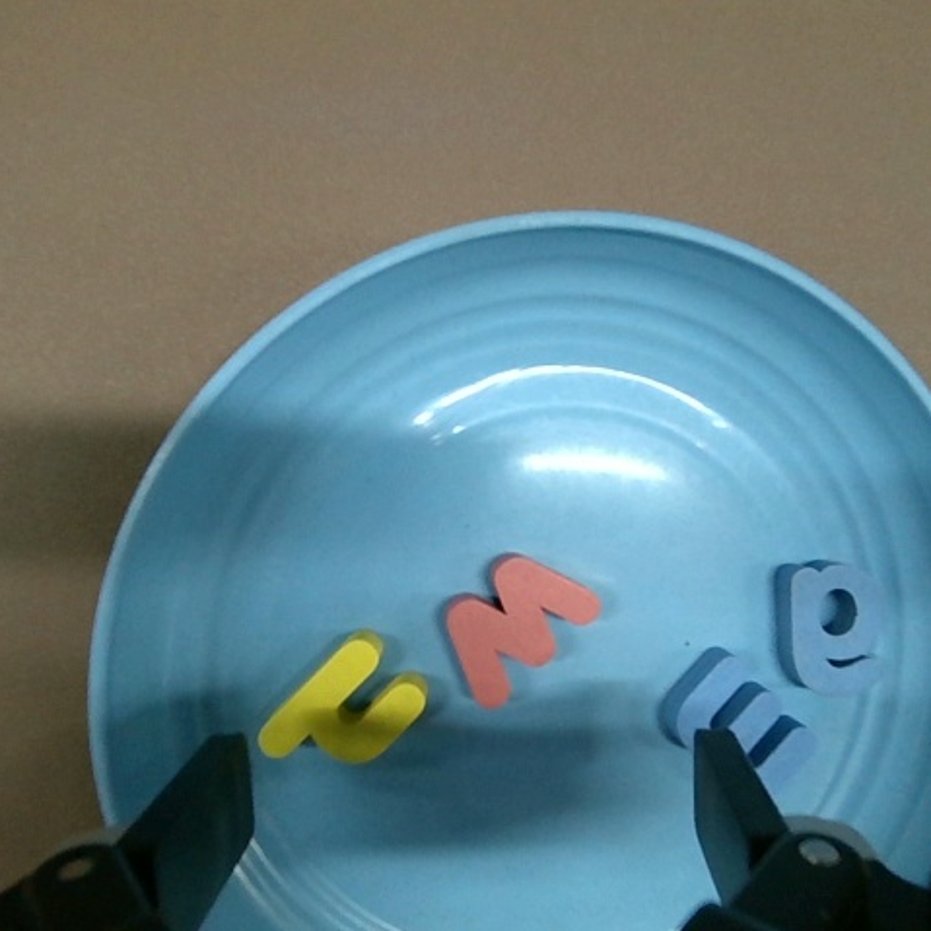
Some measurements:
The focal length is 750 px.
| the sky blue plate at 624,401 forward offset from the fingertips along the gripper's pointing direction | 2.0 cm |
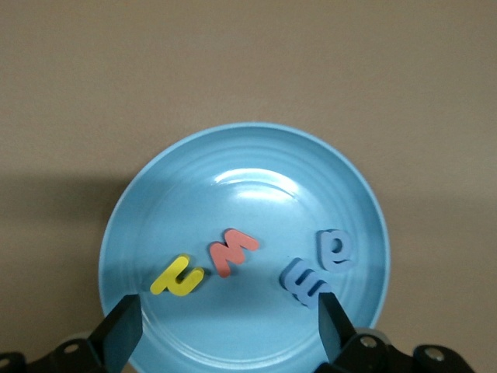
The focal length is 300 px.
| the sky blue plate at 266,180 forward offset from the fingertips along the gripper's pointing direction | 6.2 cm |
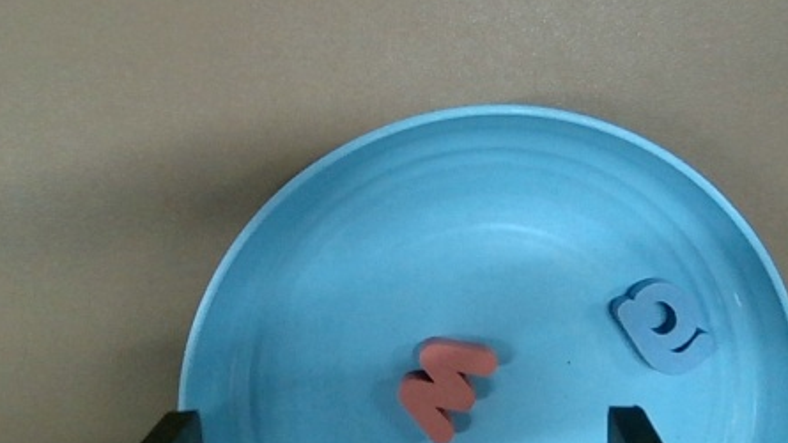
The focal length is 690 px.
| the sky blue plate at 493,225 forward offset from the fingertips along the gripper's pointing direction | 6.8 cm |
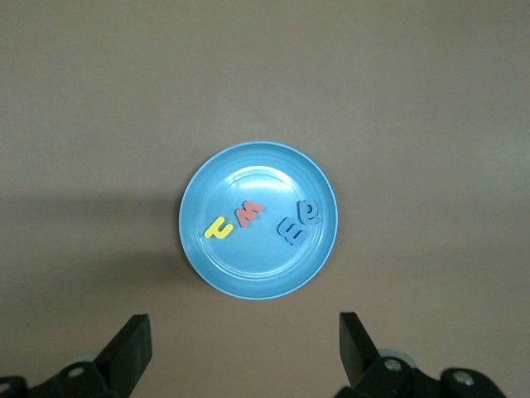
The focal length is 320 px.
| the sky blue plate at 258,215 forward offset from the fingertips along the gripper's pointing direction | 25.2 cm |
